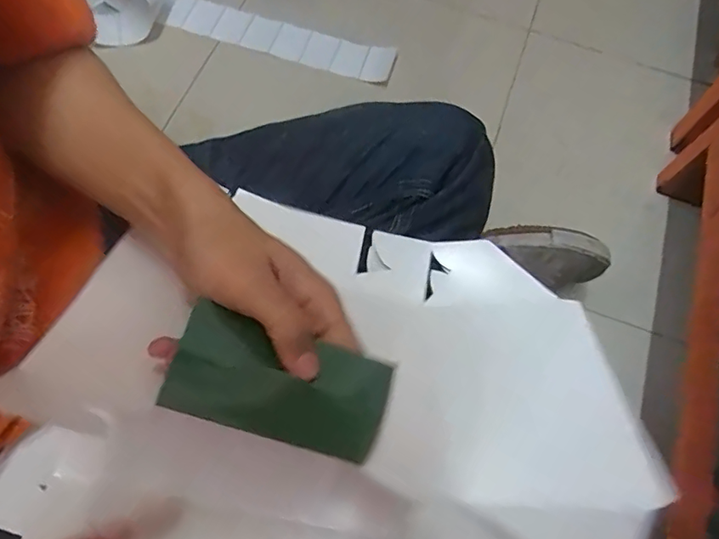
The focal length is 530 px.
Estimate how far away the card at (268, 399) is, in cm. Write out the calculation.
Edges: (175, 351), (380, 423)
Real span ≈ 10.7 cm
Span in the image = √((380 - 175)² + (423 - 351)²) = 217 px
Distance from the camera = focal length × real span / span in the image = 530 × 10.7 / 217 = 26.1 cm
